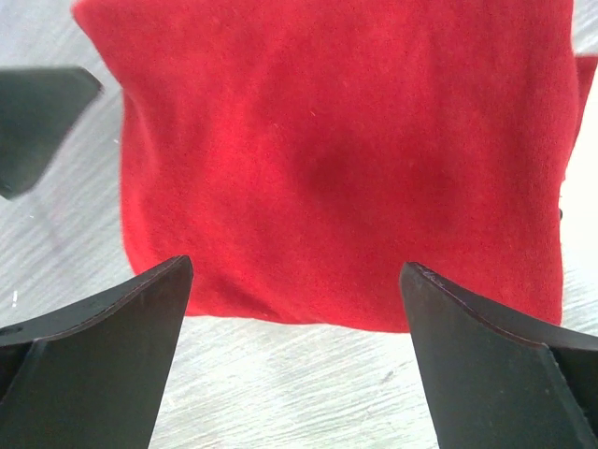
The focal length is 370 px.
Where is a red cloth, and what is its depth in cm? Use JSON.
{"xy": [314, 145], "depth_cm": 18.4}
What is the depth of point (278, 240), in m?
0.20
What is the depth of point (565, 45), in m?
0.12
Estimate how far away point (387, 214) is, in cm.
17.7
